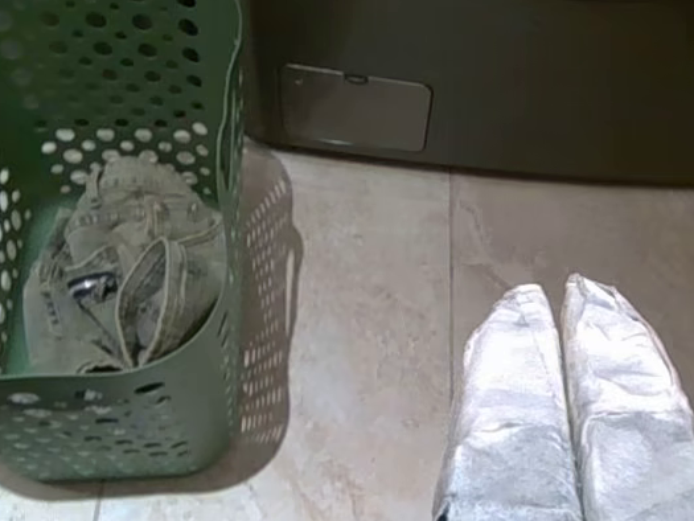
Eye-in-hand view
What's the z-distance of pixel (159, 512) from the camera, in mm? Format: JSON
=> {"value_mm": 824}
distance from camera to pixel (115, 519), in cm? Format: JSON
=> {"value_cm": 82.1}
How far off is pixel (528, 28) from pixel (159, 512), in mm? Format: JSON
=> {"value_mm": 585}
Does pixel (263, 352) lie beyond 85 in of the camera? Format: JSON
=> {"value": false}
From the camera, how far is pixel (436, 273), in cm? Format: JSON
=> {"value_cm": 97.2}
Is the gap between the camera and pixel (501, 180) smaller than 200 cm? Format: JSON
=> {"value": true}
